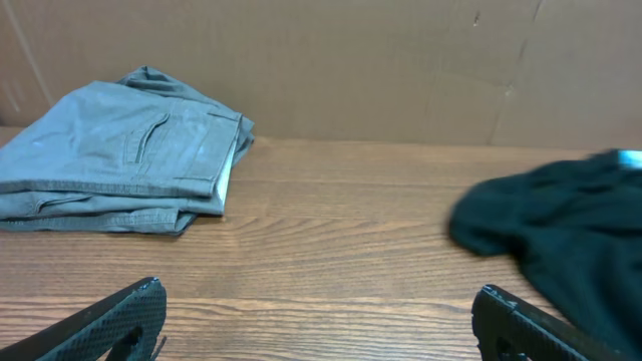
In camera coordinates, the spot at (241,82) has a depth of 0.555 m.
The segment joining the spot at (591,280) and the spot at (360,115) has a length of 0.405 m.
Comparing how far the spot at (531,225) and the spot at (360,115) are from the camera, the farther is the spot at (360,115).
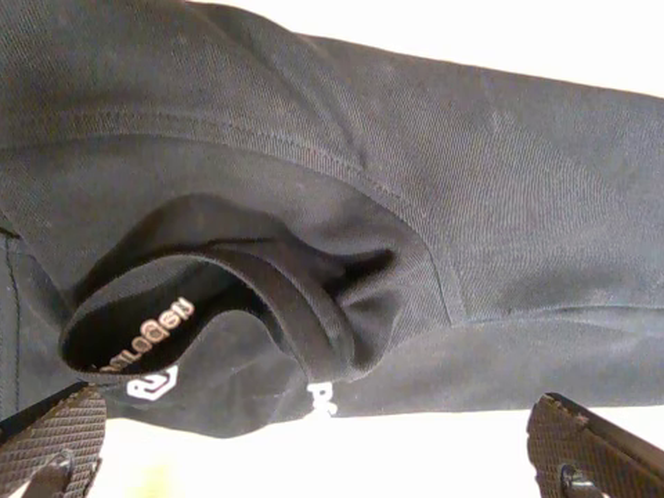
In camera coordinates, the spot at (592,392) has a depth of 0.271 m.
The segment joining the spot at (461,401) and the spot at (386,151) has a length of 0.155 m.
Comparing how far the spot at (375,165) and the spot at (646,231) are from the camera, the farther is the spot at (646,231).
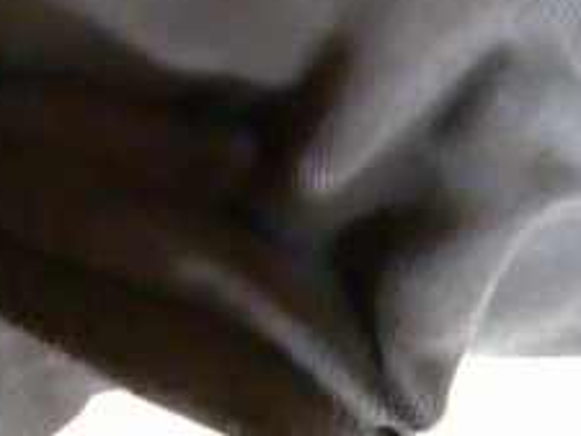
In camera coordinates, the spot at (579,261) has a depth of 0.192 m.
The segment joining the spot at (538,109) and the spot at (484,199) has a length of 0.019 m.
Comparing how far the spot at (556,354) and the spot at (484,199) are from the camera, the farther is the spot at (556,354).
